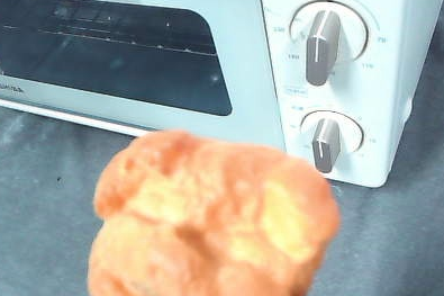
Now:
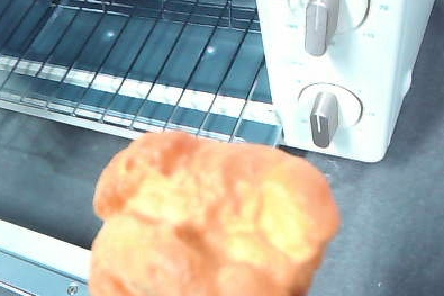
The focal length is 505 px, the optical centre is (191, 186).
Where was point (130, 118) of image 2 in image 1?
hidden
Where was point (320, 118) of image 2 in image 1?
[322, 144]
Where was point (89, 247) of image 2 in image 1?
hidden
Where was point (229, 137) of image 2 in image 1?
hidden
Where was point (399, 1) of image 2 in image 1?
[397, 34]
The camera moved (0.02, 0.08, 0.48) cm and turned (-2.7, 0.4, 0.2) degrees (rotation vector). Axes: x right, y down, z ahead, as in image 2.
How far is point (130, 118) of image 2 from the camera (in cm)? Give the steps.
Same point in image 1: hidden, so can't triangulate
Depth by eye ~ 39.7 cm
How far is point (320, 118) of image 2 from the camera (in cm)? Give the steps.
Same point in image 1: (322, 144)
Lens distortion: small
Without the rotation = (322, 144) rotated by (2.7, -0.4, -0.2) degrees = (319, 120)
Parallax in y = 120 - 118 = 2 px, too small to triangulate
Depth by eye ~ 28.1 cm
